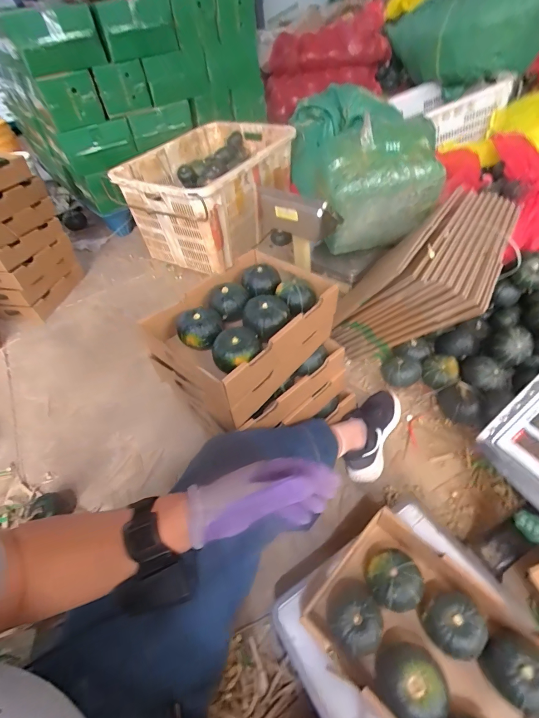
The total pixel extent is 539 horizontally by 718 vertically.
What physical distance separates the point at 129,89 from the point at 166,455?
128.0cm

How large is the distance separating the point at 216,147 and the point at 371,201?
0.898m

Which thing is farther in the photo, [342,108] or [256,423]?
[342,108]

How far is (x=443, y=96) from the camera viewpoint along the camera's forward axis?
5.741ft

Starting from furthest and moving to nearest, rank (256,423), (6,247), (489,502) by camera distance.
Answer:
(6,247) > (489,502) > (256,423)

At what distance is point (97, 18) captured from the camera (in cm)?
94.2

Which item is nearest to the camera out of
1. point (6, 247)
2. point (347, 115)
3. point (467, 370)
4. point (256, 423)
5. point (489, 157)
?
point (256, 423)

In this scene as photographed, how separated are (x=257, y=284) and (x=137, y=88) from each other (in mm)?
1112

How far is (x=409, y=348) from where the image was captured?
3.147 ft

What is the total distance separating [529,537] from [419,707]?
30.4 centimetres

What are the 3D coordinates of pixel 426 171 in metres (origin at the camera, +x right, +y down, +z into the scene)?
(0.462, -0.553, 1.028)

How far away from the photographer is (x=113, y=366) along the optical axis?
1.083 meters

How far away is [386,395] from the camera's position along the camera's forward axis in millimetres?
837

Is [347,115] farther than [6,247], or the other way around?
[347,115]

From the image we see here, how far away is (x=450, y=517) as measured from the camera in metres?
0.714

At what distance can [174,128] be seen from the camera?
4.791 ft

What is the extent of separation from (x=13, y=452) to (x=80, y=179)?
3.574 feet

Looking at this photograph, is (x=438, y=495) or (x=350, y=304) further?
(x=350, y=304)

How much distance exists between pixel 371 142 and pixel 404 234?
31.0cm

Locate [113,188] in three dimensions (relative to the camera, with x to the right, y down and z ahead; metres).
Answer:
(-0.562, -0.615, 1.262)

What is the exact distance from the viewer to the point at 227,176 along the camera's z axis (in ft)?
3.781

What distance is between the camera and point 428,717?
436 millimetres

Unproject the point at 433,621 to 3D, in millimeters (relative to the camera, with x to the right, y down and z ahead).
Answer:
(235, 375, 500)
